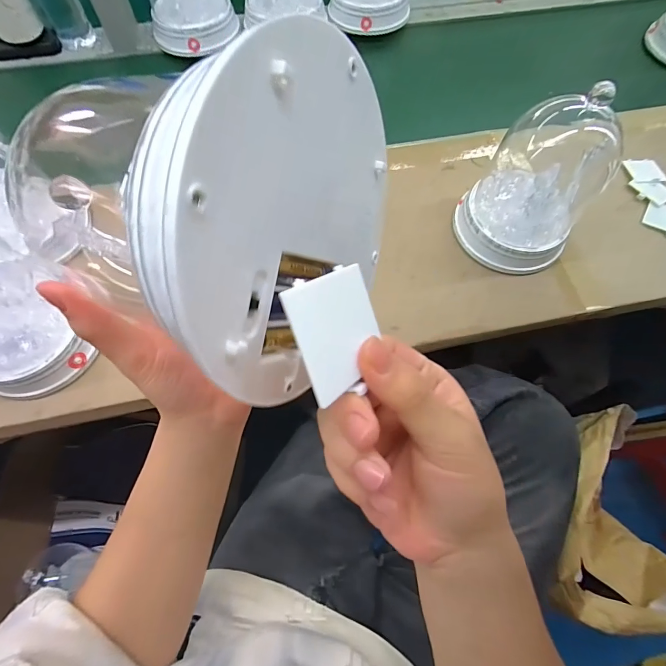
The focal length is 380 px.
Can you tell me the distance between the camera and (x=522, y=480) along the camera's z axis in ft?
1.395

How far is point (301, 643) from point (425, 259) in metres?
0.462

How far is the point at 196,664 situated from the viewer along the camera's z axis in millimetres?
303

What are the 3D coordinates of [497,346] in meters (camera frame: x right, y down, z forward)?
(0.477, 0.038, 1.097)

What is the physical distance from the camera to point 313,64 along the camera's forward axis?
141 mm

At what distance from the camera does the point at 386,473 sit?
15.5cm

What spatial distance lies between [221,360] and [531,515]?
0.428 meters

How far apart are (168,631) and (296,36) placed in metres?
0.379

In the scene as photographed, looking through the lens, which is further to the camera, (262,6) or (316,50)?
(262,6)

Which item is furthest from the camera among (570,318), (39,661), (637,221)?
(637,221)

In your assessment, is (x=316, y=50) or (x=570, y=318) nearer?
(x=316, y=50)

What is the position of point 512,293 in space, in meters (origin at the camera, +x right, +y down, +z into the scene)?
(0.239, -0.053, 0.504)

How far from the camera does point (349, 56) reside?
15.7 centimetres

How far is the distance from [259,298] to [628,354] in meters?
1.311

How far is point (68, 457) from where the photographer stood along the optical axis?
822 millimetres

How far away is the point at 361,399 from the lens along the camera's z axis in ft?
0.534

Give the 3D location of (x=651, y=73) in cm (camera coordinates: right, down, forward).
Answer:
(64.2, -52.3, 76.4)

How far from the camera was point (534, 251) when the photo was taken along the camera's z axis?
0.496 meters

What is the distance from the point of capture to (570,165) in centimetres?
47.0

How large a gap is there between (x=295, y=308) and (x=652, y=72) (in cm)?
104.0

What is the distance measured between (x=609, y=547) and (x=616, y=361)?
642mm

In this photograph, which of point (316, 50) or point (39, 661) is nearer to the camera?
point (316, 50)

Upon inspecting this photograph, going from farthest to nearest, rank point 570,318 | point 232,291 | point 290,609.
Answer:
point 570,318 → point 290,609 → point 232,291
